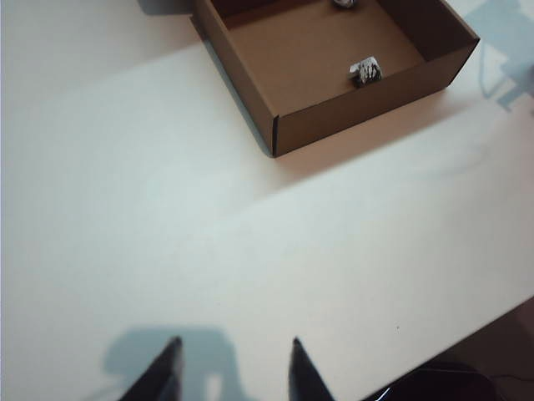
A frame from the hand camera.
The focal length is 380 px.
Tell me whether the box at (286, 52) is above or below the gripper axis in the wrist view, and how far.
You need 2.1 centimetres up.

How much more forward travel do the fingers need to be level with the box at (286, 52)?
37.3 centimetres forward.

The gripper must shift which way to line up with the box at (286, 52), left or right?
Going by the photo, right.

